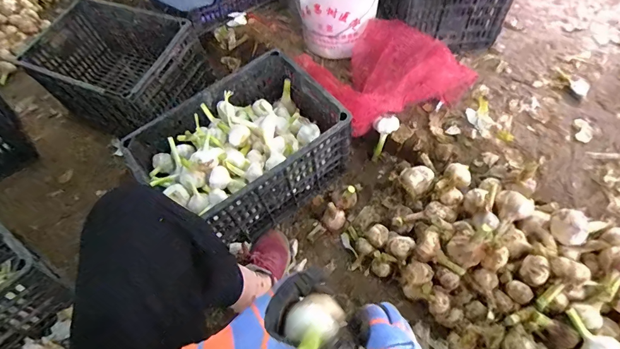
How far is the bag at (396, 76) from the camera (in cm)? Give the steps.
Edges: (352, 135), (477, 73)
Actual size ≈ 37.5 cm
Size in pixels = √((477 - 352)² + (135 - 73)²) = 140 px
Focal length ≈ 360 px
Distance = focal length × actual size / size in pixels = 360 × 37.5 / 140 = 96.4 cm
